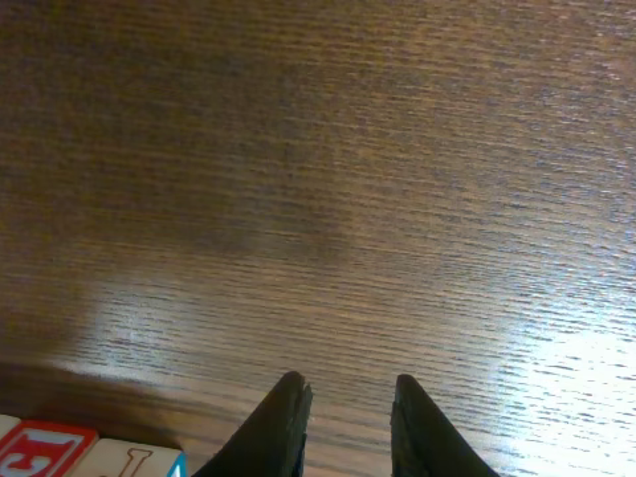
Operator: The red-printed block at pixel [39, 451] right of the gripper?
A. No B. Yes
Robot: A.
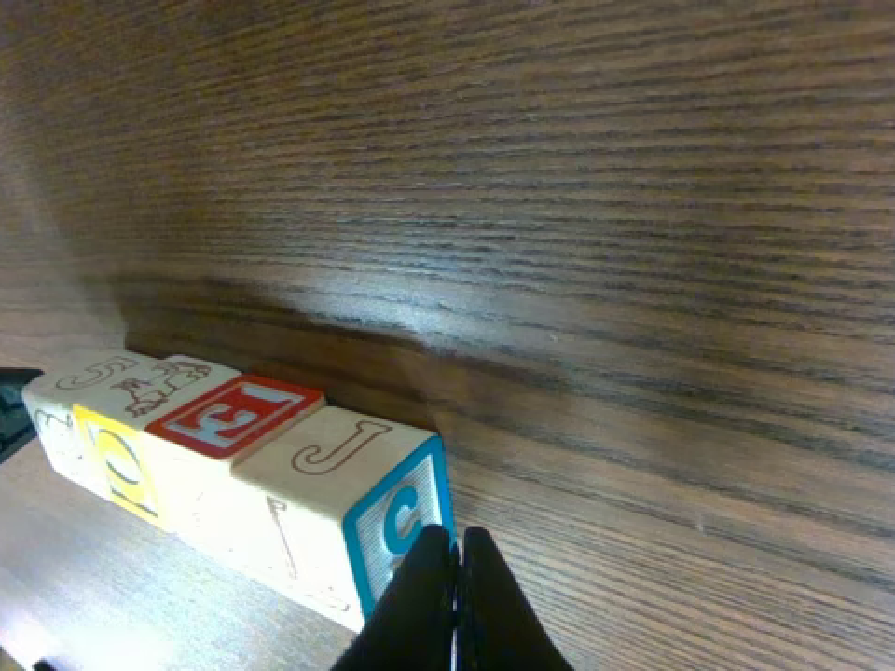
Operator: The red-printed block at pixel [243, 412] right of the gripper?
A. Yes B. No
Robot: B.
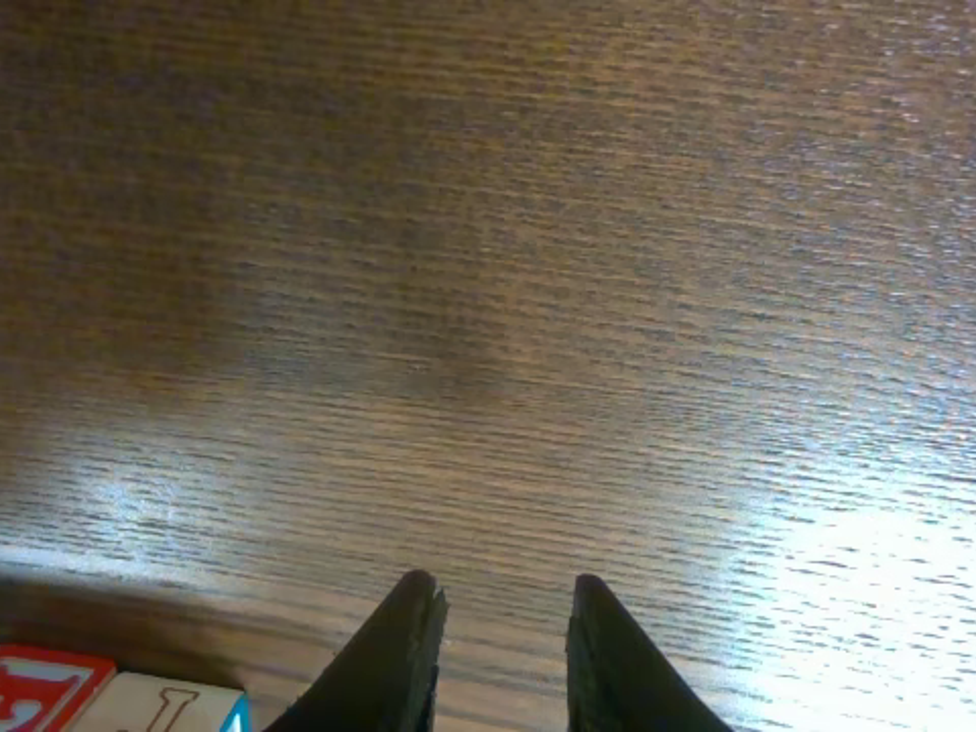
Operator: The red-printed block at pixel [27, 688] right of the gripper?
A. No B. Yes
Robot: A.
